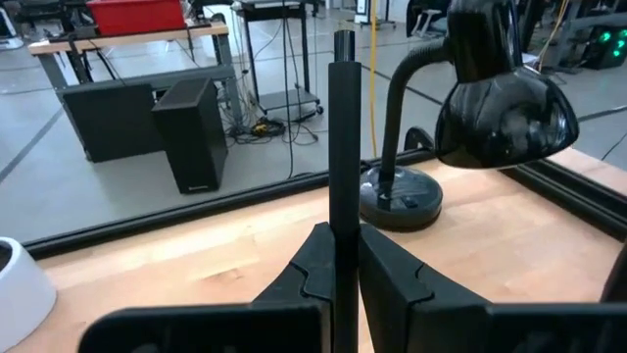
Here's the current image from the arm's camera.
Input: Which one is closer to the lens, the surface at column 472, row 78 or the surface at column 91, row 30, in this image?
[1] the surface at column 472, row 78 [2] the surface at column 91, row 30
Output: [1] the surface at column 472, row 78
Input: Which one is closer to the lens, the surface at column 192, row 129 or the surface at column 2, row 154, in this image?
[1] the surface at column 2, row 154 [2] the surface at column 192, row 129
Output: [2] the surface at column 192, row 129
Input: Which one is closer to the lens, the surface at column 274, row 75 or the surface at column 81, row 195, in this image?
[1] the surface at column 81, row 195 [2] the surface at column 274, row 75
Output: [1] the surface at column 81, row 195
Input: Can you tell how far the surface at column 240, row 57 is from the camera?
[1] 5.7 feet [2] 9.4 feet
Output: [2] 9.4 feet
